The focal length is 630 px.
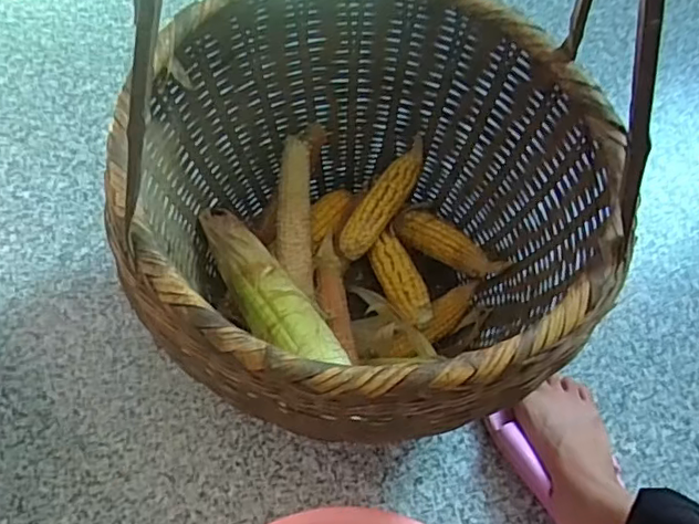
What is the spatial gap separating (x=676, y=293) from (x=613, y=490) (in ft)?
0.978

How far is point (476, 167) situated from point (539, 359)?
33.8cm

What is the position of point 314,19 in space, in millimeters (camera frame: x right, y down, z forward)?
(-34, -235, 608)

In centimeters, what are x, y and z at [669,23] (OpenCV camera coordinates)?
(47.7, -35.5, 93.6)

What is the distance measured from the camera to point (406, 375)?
0.377 m

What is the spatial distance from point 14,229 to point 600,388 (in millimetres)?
711

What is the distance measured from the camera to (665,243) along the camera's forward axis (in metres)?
0.784

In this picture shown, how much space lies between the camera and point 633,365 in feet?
2.359

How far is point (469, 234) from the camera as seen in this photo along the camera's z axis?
2.380ft

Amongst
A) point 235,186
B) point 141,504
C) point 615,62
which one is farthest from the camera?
point 615,62

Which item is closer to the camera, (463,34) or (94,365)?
(463,34)

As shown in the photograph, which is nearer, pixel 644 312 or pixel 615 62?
pixel 644 312

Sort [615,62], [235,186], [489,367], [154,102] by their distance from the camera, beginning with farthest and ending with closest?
[615,62], [235,186], [154,102], [489,367]

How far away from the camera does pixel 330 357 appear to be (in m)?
0.551

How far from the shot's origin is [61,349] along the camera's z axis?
2.283 ft

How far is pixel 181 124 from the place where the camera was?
23.82 inches

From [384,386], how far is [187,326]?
0.129 metres

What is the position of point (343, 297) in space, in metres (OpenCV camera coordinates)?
(-0.006, 0.038, 0.656)

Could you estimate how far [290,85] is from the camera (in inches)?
26.24

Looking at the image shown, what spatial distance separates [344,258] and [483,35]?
0.877 ft

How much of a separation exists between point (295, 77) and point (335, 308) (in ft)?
0.808

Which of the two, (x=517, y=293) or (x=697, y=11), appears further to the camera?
(x=697, y=11)

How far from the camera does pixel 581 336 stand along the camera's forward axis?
428 mm
